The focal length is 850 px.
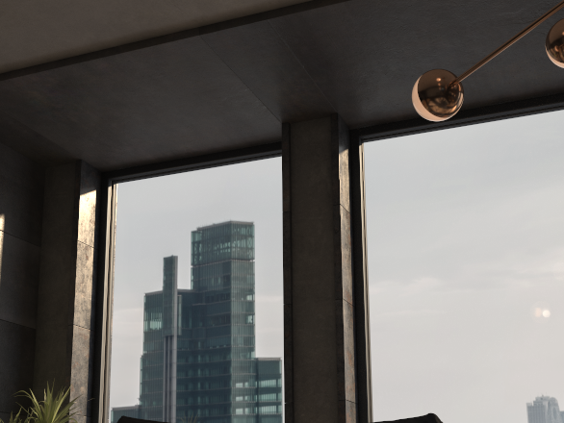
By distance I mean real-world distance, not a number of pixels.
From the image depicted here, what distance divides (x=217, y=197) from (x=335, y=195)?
1.02 m

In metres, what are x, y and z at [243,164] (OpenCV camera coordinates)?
(-0.26, -0.32, 5.93)

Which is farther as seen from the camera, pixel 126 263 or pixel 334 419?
pixel 126 263

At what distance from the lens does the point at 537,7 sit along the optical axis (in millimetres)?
4339

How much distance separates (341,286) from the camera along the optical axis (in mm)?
5070

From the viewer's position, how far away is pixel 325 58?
15.7 feet

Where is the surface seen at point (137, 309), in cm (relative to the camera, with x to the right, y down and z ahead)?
(-101, 68, 590)

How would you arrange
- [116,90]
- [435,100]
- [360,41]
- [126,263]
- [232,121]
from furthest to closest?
[126,263]
[232,121]
[116,90]
[360,41]
[435,100]

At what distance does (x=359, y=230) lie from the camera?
542 cm

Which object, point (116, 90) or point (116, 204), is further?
point (116, 204)

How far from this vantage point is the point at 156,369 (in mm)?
5703

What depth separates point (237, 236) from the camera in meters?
5.78

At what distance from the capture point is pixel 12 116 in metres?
5.43

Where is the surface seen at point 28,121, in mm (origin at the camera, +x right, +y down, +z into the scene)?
(-1625, -571, 5503)

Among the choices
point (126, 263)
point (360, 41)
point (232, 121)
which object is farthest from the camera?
point (126, 263)

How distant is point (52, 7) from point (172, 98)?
1.04m

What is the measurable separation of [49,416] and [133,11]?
7.66 feet

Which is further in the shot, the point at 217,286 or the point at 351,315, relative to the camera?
the point at 217,286

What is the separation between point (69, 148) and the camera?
5.92 meters

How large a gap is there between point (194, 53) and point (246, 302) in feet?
5.65

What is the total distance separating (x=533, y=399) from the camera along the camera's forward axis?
4.75 meters

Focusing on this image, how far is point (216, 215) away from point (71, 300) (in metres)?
1.15

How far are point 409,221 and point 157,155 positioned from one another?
6.14 feet
